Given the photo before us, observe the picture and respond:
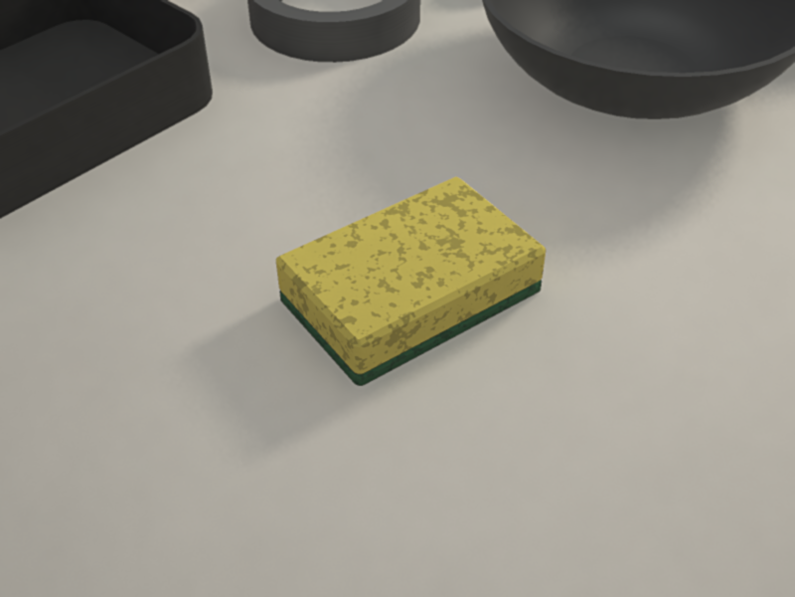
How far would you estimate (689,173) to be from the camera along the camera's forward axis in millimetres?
467

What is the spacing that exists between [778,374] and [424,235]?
14.5 centimetres

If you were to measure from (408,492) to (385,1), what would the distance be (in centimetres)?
29.9

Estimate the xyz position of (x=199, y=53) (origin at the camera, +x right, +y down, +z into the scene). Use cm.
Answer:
(-9.7, -12.0, 48.9)

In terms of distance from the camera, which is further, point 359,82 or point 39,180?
point 359,82

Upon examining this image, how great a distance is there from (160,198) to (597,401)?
0.716 feet

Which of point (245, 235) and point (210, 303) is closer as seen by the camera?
point (210, 303)

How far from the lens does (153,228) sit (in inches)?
17.33

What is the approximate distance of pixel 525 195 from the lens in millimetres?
456

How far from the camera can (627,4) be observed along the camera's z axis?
1.832 feet

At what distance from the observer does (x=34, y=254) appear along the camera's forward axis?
0.43 metres

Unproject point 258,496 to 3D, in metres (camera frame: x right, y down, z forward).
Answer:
(-0.047, 0.067, 0.339)

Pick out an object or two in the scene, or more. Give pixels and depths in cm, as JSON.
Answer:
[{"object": "sponge", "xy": [408, 278], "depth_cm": 38.1}]

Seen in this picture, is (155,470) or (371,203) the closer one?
(155,470)

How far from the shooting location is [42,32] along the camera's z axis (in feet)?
1.83

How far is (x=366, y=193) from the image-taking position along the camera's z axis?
0.46 meters

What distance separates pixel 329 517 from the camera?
33.3 cm

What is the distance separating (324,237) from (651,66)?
23.0 cm
